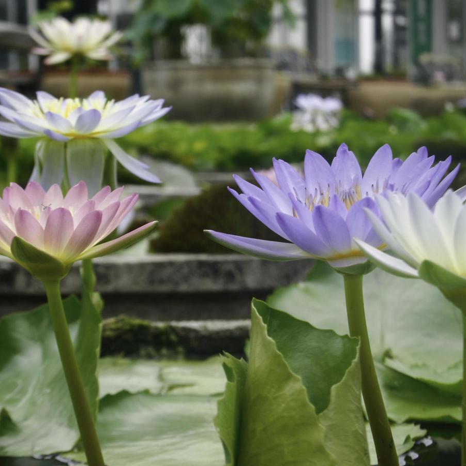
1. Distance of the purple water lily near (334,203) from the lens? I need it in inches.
around 24.2 in
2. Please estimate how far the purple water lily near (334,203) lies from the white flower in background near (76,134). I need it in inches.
around 10.1 in
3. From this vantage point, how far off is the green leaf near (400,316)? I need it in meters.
around 0.927 m
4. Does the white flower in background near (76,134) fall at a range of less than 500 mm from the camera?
no
